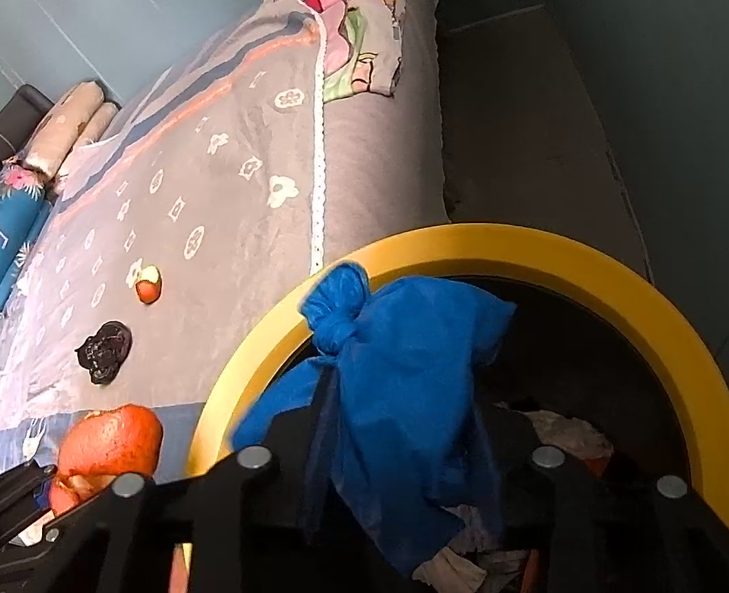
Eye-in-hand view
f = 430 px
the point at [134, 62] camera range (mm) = 1693
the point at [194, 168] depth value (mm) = 615
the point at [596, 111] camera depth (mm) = 875
